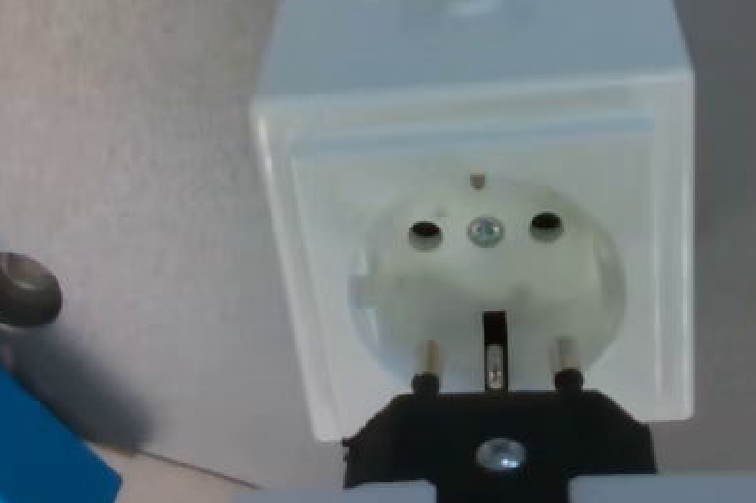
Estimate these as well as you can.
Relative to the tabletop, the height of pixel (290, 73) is 3.5 cm.
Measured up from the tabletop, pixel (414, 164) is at 4.7 cm.
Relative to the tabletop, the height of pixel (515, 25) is 2.4 cm.
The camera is 18.6 cm above the tabletop.
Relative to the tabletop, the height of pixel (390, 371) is 4.8 cm.
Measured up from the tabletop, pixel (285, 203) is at 4.6 cm.
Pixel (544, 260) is 3.4 cm above the tabletop.
